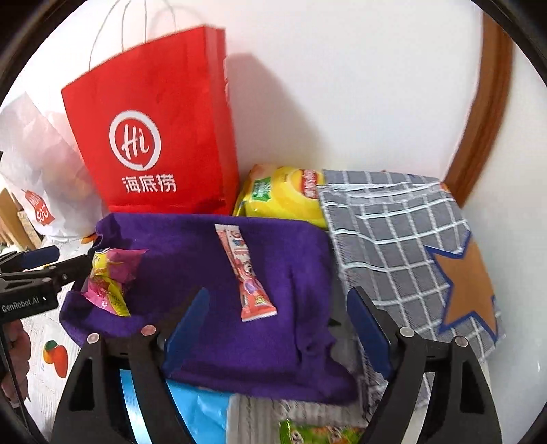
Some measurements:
Q: distance between point (x=234, y=195) and point (x=230, y=343) in cm? A rough figure will do. Leave out the unit. 20
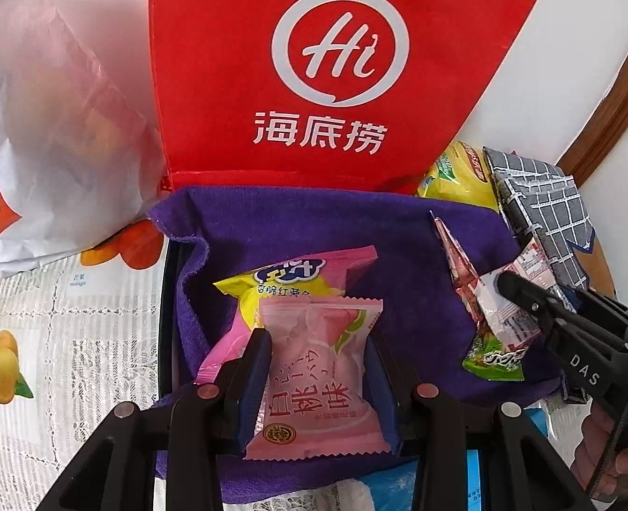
Q: distance between point (x=147, y=307) and point (x=413, y=89) in cm? A rough figure will do. Leave out the unit. 24
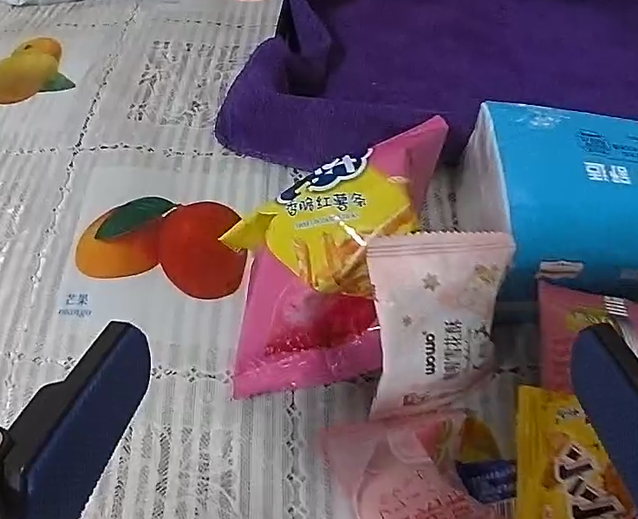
Q: distance between point (x=58, y=206) and point (x=443, y=332) in cm? A rough figure will do. Leave out the unit. 20
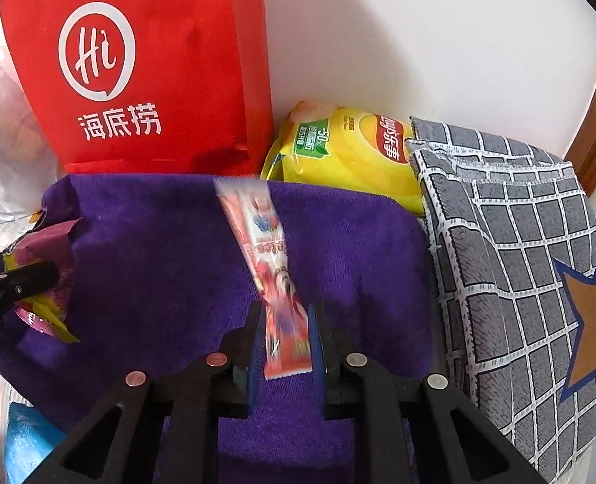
Q: distance between point (x=114, y=379) and point (x=339, y=427) in cm? A rough figure will do. Leave out the unit. 15
